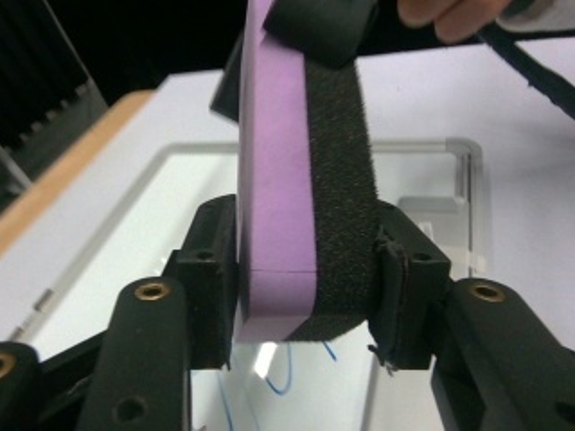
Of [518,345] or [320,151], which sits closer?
[518,345]

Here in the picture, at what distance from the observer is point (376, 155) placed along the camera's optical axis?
0.330 meters

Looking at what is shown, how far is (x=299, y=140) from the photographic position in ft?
0.267

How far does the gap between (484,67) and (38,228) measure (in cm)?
46.7

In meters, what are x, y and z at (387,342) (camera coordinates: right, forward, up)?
(0.020, 0.079, -0.025)

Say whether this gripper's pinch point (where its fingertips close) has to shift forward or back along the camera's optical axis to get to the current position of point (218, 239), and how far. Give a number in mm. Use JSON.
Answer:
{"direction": "back", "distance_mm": 34}

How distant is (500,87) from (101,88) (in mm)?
1368

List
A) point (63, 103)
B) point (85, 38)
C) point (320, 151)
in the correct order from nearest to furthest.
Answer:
point (320, 151), point (85, 38), point (63, 103)

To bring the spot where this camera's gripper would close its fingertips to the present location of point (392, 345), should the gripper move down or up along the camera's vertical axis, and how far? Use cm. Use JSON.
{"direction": "down", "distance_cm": 1.8}

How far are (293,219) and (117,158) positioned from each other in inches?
16.32

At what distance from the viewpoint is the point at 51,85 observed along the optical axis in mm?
2103

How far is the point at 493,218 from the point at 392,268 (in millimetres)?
217

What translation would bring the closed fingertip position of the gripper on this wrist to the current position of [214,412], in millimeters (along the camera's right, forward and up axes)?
(-40, 91, -98)

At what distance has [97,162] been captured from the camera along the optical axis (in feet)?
1.450

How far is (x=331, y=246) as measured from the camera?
7.6cm

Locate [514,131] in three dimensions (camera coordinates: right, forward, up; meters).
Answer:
(0.176, 0.316, 0.065)

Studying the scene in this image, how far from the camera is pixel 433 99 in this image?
0.371 metres

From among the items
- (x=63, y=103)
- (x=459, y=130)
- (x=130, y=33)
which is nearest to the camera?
(x=459, y=130)

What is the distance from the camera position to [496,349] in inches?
2.31

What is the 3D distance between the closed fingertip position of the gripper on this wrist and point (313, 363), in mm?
124

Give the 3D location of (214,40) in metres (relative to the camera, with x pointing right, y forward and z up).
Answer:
(-0.185, 0.974, 0.443)

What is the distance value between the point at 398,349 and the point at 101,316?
24.8 centimetres

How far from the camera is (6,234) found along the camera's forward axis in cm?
41.4

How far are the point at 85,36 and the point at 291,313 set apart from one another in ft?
4.690

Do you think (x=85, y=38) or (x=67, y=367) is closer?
(x=67, y=367)

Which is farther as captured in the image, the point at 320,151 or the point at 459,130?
the point at 459,130

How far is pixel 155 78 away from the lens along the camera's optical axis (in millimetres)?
1177
